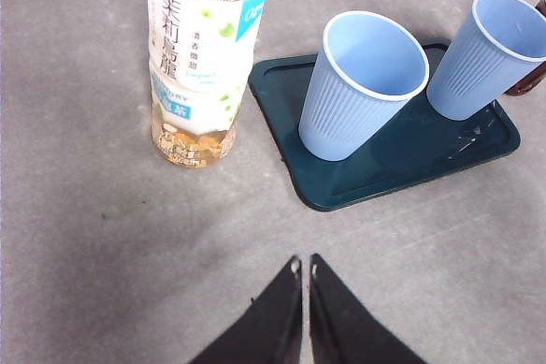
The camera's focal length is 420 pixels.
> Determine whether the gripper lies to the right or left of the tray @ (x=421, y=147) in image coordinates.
Left.
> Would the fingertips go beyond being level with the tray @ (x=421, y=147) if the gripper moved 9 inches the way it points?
No.
